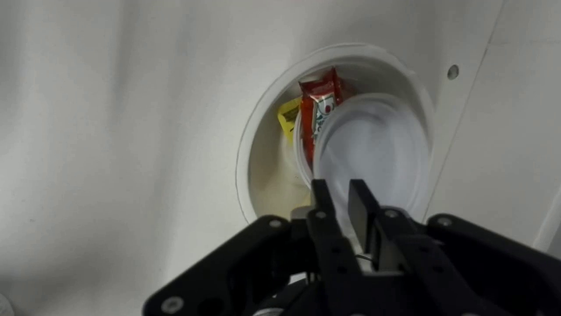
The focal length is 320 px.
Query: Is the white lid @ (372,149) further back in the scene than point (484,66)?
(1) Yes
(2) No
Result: 2
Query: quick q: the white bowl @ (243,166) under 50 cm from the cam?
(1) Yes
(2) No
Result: 1
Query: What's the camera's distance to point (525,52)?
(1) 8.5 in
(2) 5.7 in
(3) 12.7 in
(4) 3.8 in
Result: 3
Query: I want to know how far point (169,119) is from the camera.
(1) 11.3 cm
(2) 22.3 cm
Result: 2
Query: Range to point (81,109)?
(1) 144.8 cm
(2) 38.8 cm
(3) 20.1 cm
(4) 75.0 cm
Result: 3
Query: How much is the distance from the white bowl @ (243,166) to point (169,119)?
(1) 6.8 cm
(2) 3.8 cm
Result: 1
